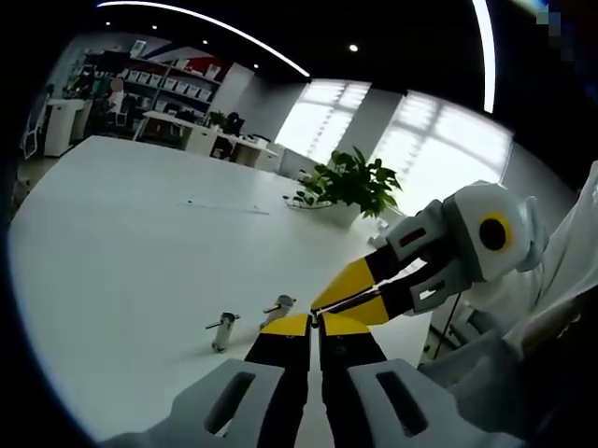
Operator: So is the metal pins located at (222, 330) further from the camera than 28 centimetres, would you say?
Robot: No.
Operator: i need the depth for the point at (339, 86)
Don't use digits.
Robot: Three hundred fourteen centimetres.
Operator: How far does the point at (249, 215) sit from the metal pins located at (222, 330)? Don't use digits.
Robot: Forty-one centimetres.
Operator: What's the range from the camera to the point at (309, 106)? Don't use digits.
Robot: Three hundred fifty-nine centimetres.
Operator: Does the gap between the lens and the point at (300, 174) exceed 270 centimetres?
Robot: No.
